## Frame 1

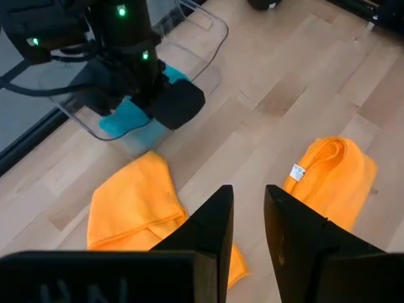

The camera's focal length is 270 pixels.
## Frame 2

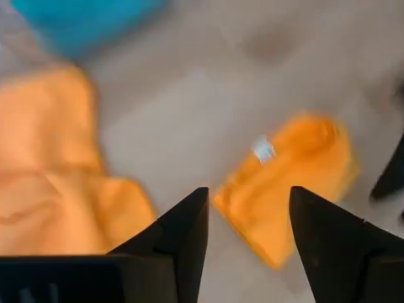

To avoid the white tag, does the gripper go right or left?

Left.

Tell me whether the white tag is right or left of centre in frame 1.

Right.

